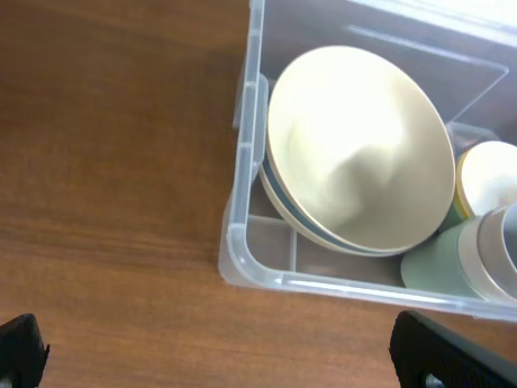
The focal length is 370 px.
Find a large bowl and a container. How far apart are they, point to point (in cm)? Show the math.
Large bowl: pixel (361, 161), depth ≈ 39.0 cm
Container: pixel (488, 52), depth ≈ 36.2 cm
Gap in the image plane ≈ 15.9 cm
Depth gap = 39.0 − 36.2 = 2.8 cm
Total distance = √(gap in the image plane² + depth gap²) = √(15.9² + 2.8²) = 16.1 cm
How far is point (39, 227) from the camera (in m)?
0.327
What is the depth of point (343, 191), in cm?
37.2
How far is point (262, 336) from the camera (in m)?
0.331
